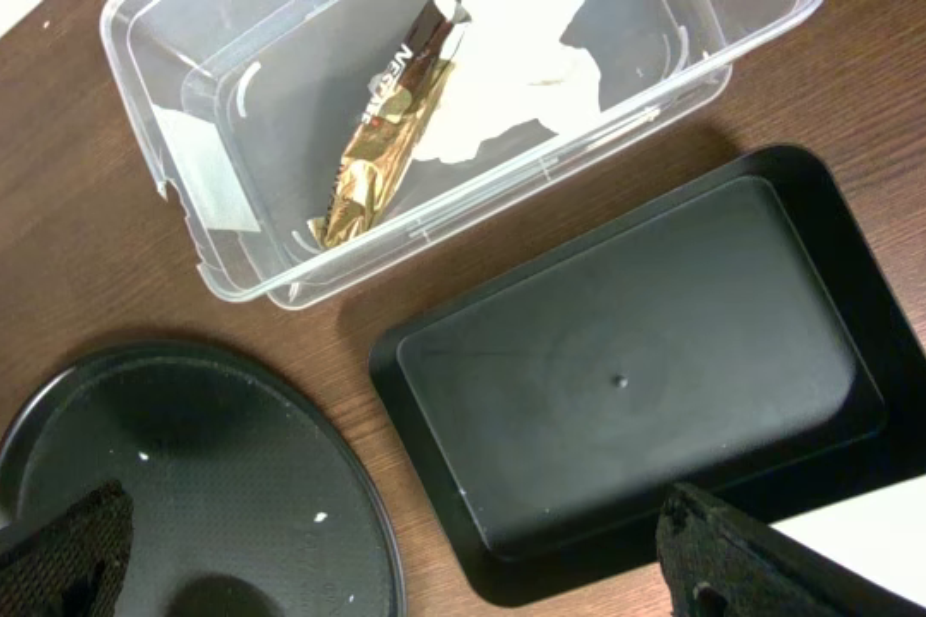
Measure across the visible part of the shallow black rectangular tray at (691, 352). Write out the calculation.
True size ≈ 27.6 cm
Opposite edges: (435, 511), (887, 288)
Size in the image = sqrt((887 - 435)^2 + (511 - 288)^2) = 504 px
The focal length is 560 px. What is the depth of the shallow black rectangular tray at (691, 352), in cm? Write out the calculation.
Depth = focal length * true size / size in the image = 560 * 27.6 / 504 = 30.7 cm
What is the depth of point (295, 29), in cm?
38.3
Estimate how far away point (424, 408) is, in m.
0.379
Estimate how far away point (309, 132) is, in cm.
38.5
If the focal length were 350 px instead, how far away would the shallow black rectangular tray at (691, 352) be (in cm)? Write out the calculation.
Depth = focal length * true size / size in the image = 350 * 27.6 / 504 = 19.2 cm
